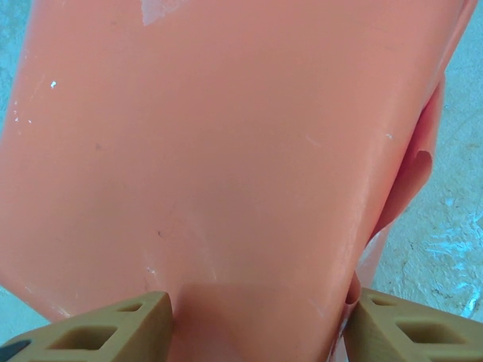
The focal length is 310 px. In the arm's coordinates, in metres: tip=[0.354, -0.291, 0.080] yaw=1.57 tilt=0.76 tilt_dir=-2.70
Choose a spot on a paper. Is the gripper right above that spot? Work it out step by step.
Paper: at (223, 143)
Going straight down, the gripper lands at: (254, 302)
Error right in the image ≈ -0.004 m
Error up in the image ≈ 0.046 m
Image right, in the arm's axes = (cos(yaw), sin(yaw)) = (cos(1.57), sin(1.57)) = (0.001, 1.000)
Image up, in the arm's axes = (-sin(yaw), cos(yaw)) = (-1.000, 0.001)
Move = error right × image right + error up × image up = -0.004 × (0.001, 1.000) + 0.046 × (-1.000, 0.001) = (-0.046, -0.004) m
New position = tip + move = (0.354, -0.291) + (-0.046, -0.004) = (0.308, -0.295) m
Distance to move = √((-0.046)² + (-0.004)²) = 0.046 m
Lined up (within 0.02 m)? 0.046 ≥ 0.02, so no
